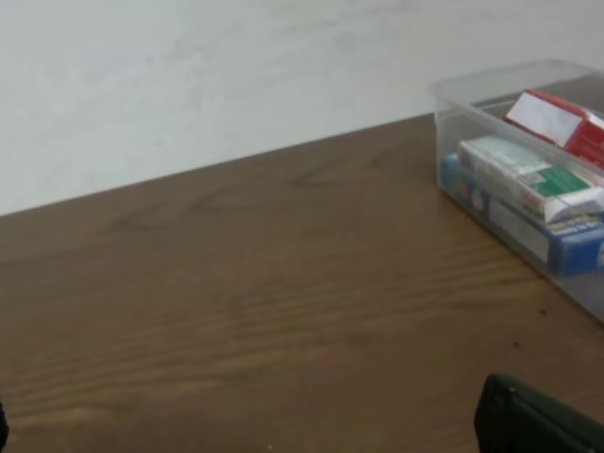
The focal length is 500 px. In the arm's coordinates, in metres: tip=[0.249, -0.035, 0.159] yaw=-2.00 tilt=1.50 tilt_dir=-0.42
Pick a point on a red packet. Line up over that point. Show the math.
Red packet: pixel (554, 119)
Going straight down, the gripper lands: below the image
Offset right in the image ≈ 0.234 m
Offset up in the image ≈ 0.298 m
Image right, in the arm's axes = (cos(yaw), sin(yaw)) = (cos(-2.00), sin(-2.00)) = (-0.416, -0.909)
Image up, in the arm's axes = (-sin(yaw), cos(yaw)) = (0.909, -0.416)
Move = offset right * image right + offset up * image up = 0.234 * (-0.416, -0.909) + 0.298 * (0.909, -0.416) = (0.174, -0.337) m
Target = tip + move = (0.249, -0.035) + (0.174, -0.337) = (0.423, -0.372) m
Distance to move = sqrt(0.174^2 + (-0.337)^2) = 0.379 m
Already lined up (within 0.02 m)? 0.379 >= 0.02, so no
